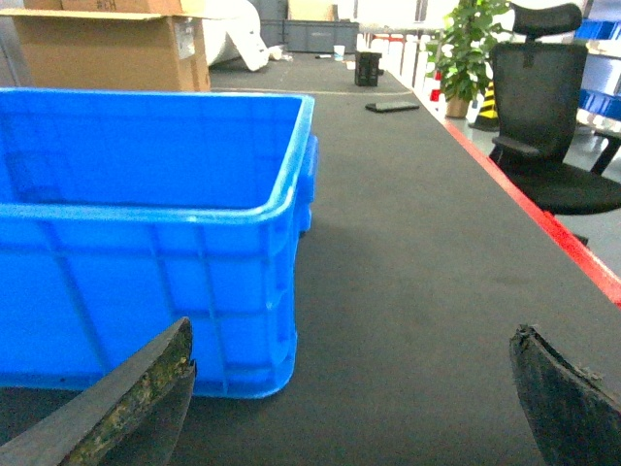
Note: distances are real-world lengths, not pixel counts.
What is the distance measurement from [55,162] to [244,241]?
46.0cm

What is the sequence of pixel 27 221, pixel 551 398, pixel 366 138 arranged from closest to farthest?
1. pixel 551 398
2. pixel 27 221
3. pixel 366 138

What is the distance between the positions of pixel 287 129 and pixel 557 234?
1.342 feet

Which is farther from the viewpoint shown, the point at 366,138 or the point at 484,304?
the point at 366,138

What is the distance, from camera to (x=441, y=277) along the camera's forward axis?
45.8 cm

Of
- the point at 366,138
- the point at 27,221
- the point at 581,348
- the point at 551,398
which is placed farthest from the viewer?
the point at 366,138

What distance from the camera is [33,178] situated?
0.550 meters

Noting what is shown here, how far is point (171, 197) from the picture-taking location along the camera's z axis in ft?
1.827

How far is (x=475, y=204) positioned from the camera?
2.123 ft

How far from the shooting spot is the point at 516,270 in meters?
0.476

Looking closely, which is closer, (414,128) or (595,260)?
(595,260)

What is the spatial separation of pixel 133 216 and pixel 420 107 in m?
1.189

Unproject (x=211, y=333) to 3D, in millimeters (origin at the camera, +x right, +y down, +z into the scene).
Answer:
(-74, 64, 269)

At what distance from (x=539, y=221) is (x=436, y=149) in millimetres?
355

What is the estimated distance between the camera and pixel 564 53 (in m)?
1.798

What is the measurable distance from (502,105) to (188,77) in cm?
138.2

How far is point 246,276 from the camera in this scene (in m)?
0.243

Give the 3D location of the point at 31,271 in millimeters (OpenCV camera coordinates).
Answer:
(-177, 19, 240)

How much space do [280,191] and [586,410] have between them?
19.7cm

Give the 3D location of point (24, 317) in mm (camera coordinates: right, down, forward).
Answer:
(-198, 52, 263)

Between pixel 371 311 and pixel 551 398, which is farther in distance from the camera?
pixel 371 311

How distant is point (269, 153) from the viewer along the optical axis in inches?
20.27

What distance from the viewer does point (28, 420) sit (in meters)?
0.284
